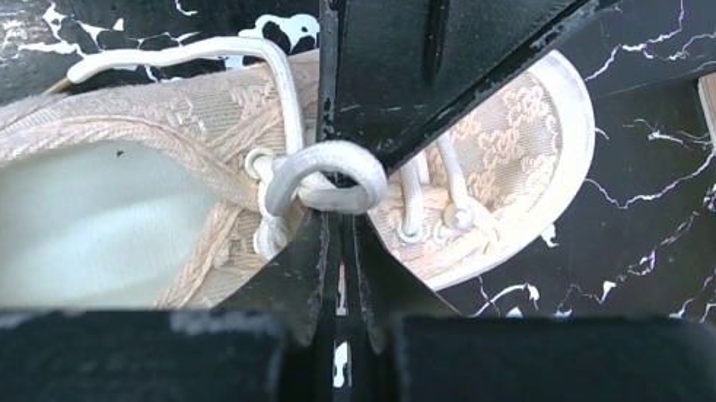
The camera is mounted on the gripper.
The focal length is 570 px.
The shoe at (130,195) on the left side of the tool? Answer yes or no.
Yes
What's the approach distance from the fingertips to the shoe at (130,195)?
1 centimetre
